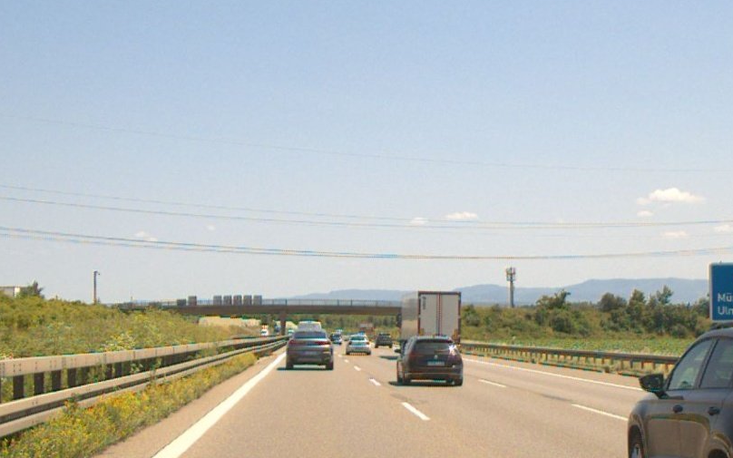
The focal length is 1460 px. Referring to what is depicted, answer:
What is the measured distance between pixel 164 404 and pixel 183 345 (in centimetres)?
1215

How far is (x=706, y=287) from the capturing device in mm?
52422

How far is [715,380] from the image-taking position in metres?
10.8

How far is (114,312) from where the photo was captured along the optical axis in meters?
35.5

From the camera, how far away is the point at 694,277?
2083 inches

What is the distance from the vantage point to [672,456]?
11596 mm

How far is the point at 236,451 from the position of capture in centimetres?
1830

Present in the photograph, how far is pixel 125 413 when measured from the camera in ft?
65.8

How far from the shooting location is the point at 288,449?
18850 millimetres

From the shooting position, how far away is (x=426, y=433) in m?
22.0

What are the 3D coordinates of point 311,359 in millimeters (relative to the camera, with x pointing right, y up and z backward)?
(-2225, -5011, -58762)

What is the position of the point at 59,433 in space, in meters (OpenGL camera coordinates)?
(-3.30, -2.10, -15.60)

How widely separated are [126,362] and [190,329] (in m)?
16.9

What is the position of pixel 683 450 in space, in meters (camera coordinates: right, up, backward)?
(2.50, -1.66, -11.49)
